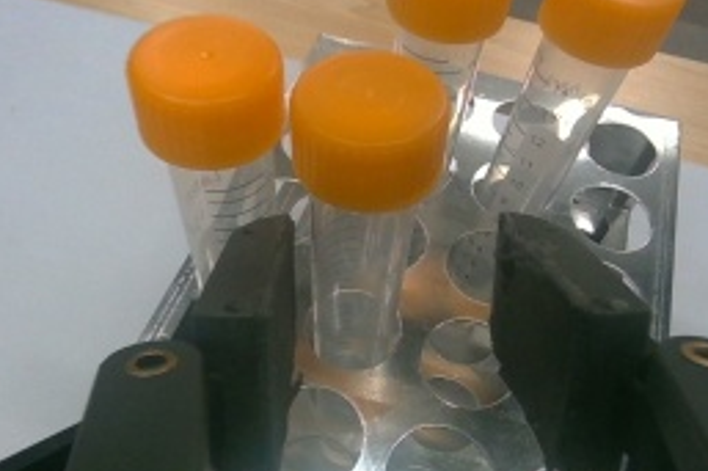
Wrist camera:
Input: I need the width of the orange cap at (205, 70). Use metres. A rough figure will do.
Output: 0.02 m
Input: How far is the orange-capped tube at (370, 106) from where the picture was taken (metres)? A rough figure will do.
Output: 0.07 m
